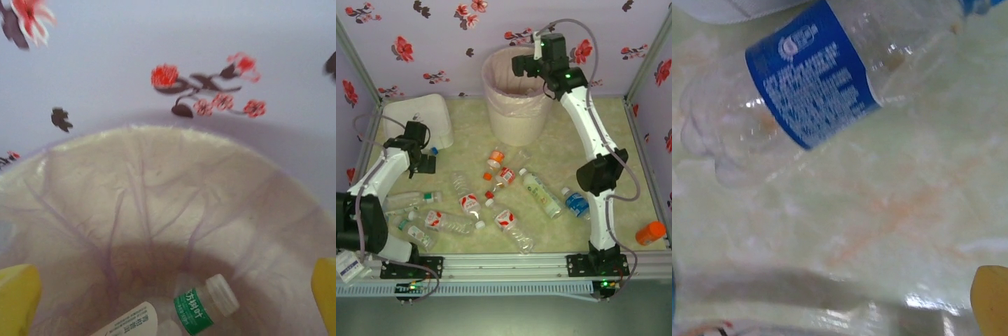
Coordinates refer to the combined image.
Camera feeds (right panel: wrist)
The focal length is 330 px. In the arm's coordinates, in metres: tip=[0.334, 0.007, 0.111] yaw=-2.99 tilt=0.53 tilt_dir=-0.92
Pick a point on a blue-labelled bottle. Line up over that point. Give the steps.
Blue-labelled bottle: pixel (819, 73)
Where the gripper would land: (853, 202)
Error right in the image ≈ -0.006 m
Error up in the image ≈ 0.061 m
Image right, in the arm's axes = (cos(yaw), sin(yaw)) = (cos(-2.99), sin(-2.99)) = (-0.989, -0.151)
Image up, in the arm's axes = (-sin(yaw), cos(yaw)) = (0.151, -0.989)
Move = error right × image right + error up × image up = -0.006 × (-0.989, -0.151) + 0.061 × (0.151, -0.989) = (0.015, -0.059) m
Goal = tip + move = (0.334, 0.007) + (0.015, -0.059) = (0.349, -0.052) m
Length of the move = √(0.015² + (-0.059)²) = 0.061 m
Lined up before the move (within 0.02 m)? 0.061 ≥ 0.02, so no
